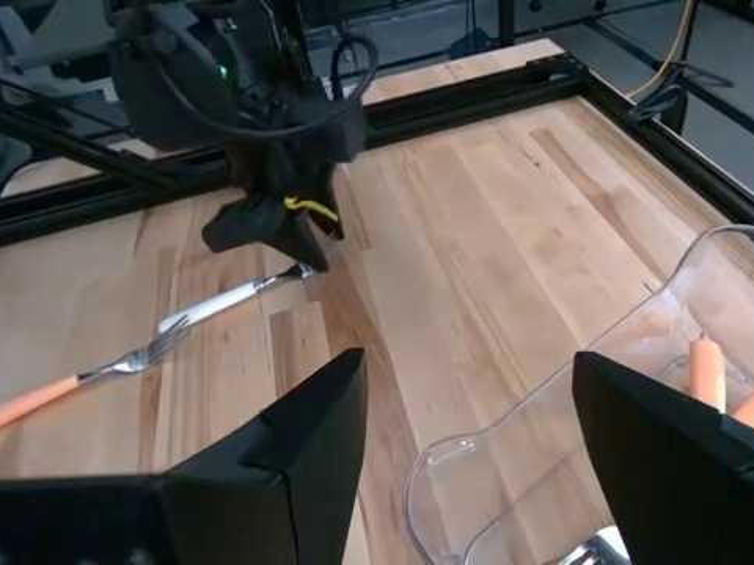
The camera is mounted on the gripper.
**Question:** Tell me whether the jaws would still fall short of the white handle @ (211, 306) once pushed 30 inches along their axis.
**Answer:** no

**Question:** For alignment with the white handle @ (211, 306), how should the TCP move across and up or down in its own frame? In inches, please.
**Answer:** The gripper should go 8 inches left and 5 inches down.

